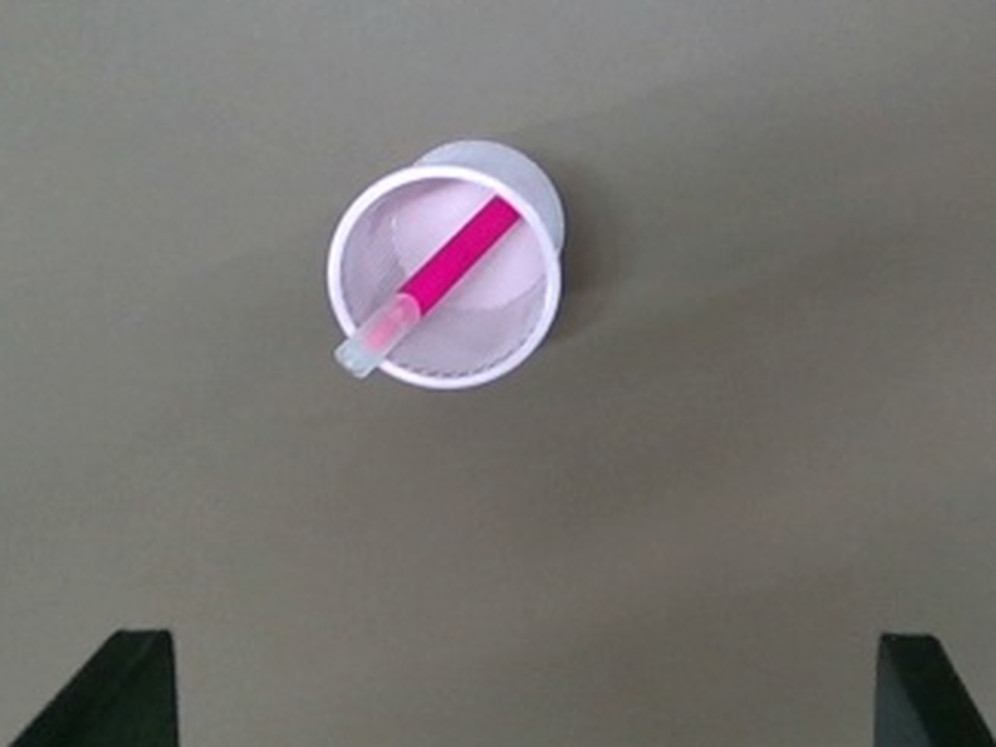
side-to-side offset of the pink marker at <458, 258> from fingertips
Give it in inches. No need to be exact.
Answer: left: 2 inches
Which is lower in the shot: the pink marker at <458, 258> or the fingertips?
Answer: the fingertips
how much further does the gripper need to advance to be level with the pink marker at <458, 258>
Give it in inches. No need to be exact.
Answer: 13 inches
